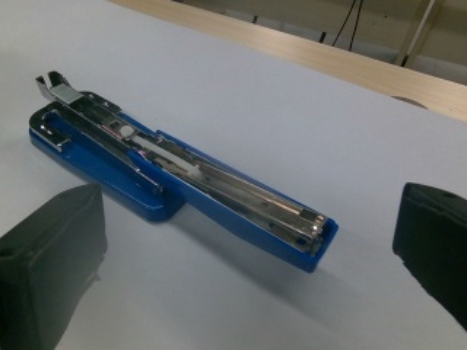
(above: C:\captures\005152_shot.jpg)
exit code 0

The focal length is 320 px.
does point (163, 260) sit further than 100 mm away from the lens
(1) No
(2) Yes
(2) Yes
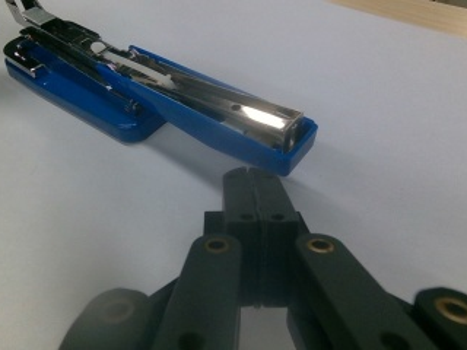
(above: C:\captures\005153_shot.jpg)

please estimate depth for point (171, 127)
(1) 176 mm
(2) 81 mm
(1) 176 mm
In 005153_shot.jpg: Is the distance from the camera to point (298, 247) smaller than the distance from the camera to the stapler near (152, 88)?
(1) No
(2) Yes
(2) Yes
